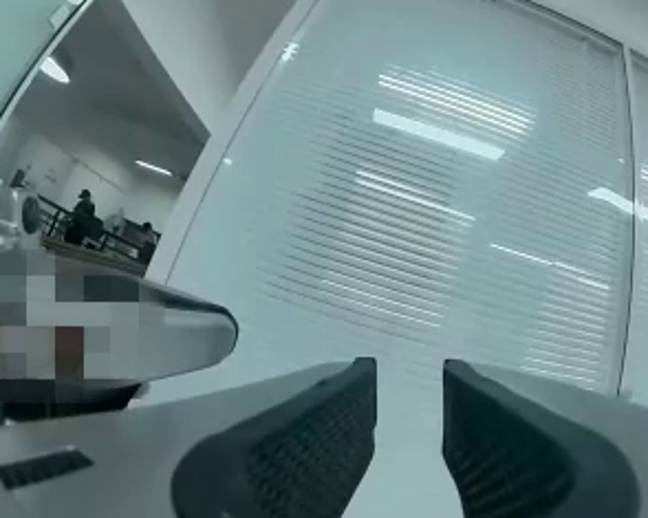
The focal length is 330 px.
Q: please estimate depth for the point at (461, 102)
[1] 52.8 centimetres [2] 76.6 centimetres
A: 2
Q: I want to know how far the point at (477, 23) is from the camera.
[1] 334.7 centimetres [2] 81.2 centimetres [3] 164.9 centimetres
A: 2
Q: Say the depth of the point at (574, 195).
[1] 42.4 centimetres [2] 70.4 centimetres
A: 2
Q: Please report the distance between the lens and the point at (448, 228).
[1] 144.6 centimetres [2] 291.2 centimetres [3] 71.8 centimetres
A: 3
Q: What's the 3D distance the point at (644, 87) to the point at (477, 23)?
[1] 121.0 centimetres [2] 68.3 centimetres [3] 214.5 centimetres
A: 2
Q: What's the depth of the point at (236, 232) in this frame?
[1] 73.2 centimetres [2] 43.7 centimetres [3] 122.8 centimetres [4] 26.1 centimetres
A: 1
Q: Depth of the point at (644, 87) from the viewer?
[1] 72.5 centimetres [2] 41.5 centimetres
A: 1
